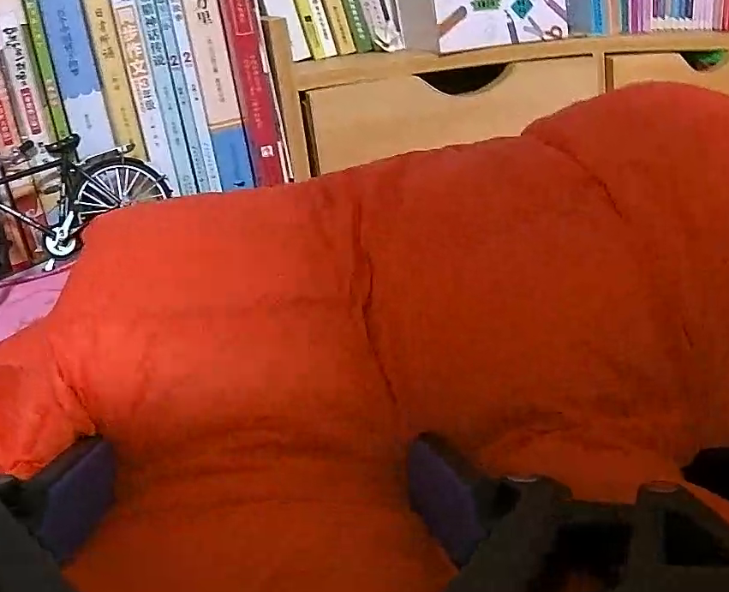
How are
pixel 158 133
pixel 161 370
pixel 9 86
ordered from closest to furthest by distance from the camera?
pixel 161 370 < pixel 9 86 < pixel 158 133

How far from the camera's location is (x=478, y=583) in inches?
2.88

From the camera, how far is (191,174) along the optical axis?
421 mm

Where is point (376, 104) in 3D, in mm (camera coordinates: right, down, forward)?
(10, -124, 404)

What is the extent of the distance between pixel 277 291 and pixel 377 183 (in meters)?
0.049

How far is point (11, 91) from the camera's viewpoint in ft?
1.156

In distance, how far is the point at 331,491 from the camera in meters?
0.136

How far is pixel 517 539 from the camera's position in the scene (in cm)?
8.5

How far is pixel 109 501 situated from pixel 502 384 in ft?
0.315

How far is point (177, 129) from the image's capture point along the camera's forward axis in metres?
0.407

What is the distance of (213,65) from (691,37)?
0.406m

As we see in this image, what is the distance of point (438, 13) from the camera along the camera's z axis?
39.3 cm

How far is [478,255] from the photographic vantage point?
0.165 metres

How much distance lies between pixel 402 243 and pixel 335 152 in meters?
0.253

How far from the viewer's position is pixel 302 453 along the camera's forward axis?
145 mm

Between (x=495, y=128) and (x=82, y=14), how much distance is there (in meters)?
0.294

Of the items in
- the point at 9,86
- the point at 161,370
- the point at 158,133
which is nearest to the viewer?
the point at 161,370

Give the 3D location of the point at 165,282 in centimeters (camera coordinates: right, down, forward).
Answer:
(-5.0, -0.4, 15.6)

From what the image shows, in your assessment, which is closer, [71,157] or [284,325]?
[284,325]

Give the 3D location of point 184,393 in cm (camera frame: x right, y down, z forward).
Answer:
(-4.2, 2.3, 14.5)

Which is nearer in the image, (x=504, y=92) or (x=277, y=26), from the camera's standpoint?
(x=277, y=26)

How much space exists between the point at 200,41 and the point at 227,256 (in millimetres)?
283

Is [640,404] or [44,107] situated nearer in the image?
[640,404]
